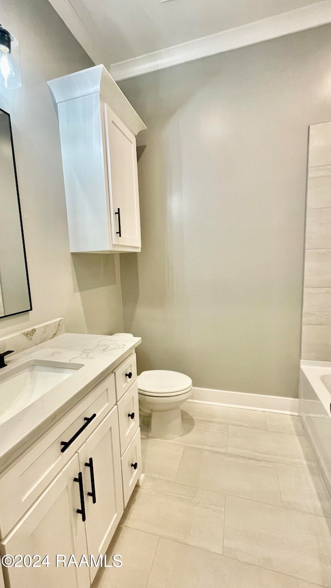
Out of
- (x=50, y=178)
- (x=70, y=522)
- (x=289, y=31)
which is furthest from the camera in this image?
(x=289, y=31)

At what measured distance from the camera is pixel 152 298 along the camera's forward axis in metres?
2.16

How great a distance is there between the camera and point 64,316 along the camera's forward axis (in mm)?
1466

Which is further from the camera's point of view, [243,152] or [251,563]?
[243,152]

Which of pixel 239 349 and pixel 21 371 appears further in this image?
pixel 239 349

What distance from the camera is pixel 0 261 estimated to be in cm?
107

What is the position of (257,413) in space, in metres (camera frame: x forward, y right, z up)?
(2.01, 0.74, -0.96)

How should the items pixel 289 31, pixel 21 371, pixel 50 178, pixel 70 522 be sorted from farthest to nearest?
pixel 289 31, pixel 50 178, pixel 21 371, pixel 70 522

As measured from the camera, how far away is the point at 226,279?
6.41 ft

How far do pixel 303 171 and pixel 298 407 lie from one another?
175 centimetres

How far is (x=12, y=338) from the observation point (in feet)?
3.59

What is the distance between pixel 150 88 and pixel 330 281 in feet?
6.49

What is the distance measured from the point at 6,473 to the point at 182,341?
5.44 feet

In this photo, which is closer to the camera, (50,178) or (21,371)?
(21,371)

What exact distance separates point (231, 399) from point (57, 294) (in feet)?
5.29

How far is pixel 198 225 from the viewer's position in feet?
6.43

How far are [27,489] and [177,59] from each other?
100 inches

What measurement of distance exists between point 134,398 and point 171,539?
63cm

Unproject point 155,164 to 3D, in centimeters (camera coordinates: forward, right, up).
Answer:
(199, -8, 104)

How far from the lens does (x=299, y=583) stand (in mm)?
970

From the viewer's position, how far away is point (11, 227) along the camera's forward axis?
1.11m

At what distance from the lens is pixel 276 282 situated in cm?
186

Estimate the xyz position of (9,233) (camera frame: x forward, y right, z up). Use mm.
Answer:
(1100, -690, 266)
